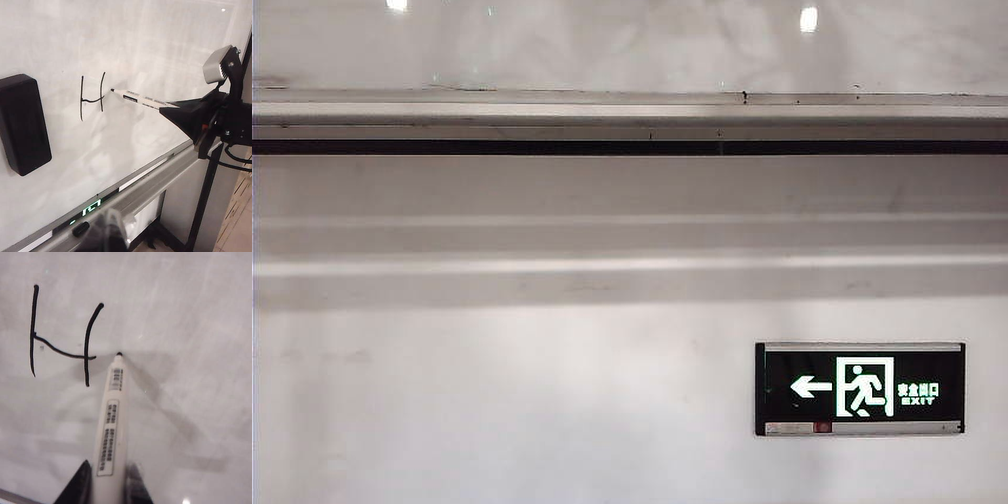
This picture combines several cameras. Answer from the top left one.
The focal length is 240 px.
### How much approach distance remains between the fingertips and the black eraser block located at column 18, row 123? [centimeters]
18.3 cm

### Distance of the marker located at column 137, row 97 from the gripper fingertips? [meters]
0.327 m

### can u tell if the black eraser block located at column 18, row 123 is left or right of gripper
left

